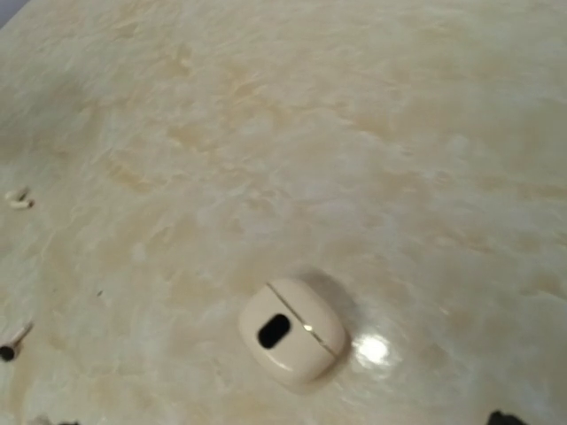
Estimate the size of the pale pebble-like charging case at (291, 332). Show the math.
Actual span ≈ 5.4 cm
Edge pixels: (254, 295), (328, 368)
Span in the image = √((328 - 254)² + (368 - 295)²) = 104 px
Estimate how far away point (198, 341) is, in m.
0.25
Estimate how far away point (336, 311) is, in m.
0.23
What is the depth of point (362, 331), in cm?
22.5
